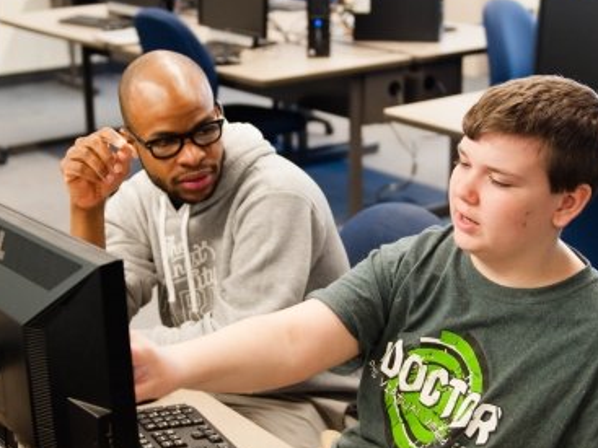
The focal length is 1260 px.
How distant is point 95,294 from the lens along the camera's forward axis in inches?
49.4

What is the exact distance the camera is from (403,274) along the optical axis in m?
1.78

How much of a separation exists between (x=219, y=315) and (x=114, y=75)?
591 centimetres

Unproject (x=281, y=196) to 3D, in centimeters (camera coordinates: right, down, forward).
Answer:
(-3, -5, 213)

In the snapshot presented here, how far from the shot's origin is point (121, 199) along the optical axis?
2325 millimetres

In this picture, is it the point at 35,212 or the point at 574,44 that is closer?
the point at 574,44

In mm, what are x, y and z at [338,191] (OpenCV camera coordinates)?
(170, -142, 5529)

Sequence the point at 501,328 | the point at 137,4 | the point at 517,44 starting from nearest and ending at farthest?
the point at 501,328 < the point at 517,44 < the point at 137,4

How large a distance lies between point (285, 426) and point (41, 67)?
6.13 meters

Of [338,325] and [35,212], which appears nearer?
[338,325]

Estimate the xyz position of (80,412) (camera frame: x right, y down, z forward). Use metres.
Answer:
(-0.23, 0.20, 1.33)

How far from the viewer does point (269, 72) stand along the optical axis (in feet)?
15.4

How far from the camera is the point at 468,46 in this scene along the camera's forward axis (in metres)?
5.09

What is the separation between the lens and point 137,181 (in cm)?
232

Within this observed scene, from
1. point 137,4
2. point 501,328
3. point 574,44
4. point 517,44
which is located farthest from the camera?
point 137,4

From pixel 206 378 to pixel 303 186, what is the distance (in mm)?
550

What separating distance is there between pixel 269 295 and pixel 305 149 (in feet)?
12.5

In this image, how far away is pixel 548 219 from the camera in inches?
62.3

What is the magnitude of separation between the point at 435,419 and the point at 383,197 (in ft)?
12.2

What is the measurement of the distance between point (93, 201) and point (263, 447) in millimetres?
548

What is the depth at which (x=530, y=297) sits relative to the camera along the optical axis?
1.63 metres

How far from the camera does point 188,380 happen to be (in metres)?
1.69
